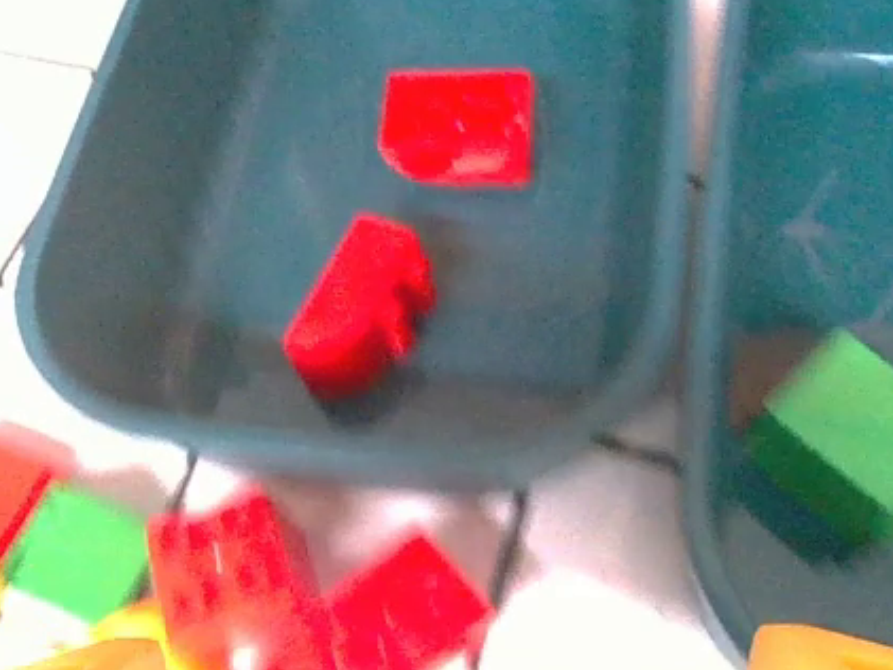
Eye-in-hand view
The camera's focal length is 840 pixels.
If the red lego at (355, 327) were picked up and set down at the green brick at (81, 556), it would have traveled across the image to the left.
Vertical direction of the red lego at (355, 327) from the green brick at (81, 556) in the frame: up
